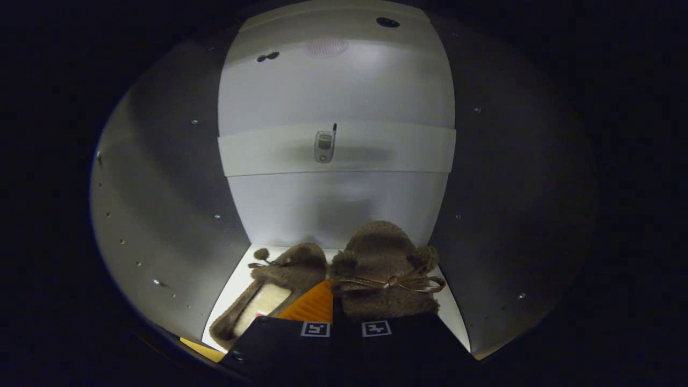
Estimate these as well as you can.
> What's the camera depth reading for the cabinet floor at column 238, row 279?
approximately 0.229 metres
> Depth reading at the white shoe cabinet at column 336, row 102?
approximately 0.181 metres
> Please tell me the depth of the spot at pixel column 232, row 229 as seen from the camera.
approximately 0.260 metres
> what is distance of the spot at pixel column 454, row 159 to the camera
approximately 0.199 metres
